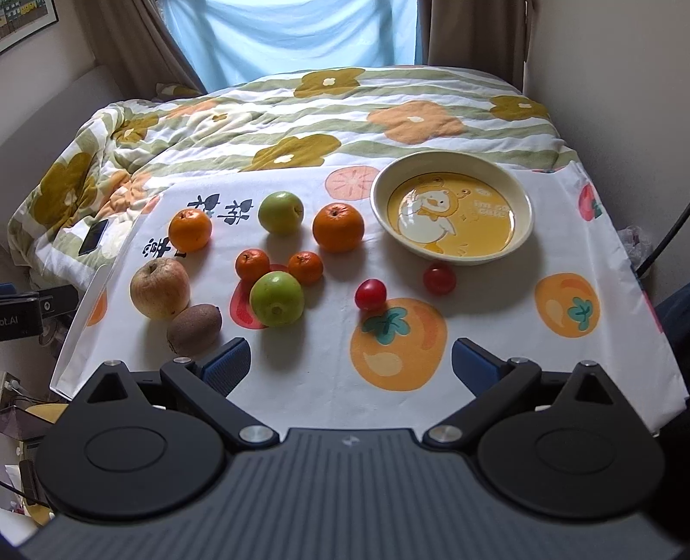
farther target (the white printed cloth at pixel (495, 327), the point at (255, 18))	The point at (255, 18)
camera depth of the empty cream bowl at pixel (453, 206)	15.1 inches
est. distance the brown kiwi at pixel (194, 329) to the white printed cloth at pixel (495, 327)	11.5 inches
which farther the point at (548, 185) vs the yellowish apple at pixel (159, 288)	The point at (548, 185)
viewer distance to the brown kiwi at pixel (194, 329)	11.2 inches
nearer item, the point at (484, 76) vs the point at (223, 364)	The point at (223, 364)
